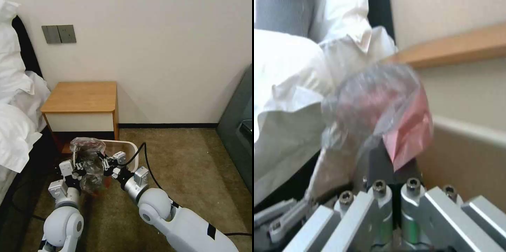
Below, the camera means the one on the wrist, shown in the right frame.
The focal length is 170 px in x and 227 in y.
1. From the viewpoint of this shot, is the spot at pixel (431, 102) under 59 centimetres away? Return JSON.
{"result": true}
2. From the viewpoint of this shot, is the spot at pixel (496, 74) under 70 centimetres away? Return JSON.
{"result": true}
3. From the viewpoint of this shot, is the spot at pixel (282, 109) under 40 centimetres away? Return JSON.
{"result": true}
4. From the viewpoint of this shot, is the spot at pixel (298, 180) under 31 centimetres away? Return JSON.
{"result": false}
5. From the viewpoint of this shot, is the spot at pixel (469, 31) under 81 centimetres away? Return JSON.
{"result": true}
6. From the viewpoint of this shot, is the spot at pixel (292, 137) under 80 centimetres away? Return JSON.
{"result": true}
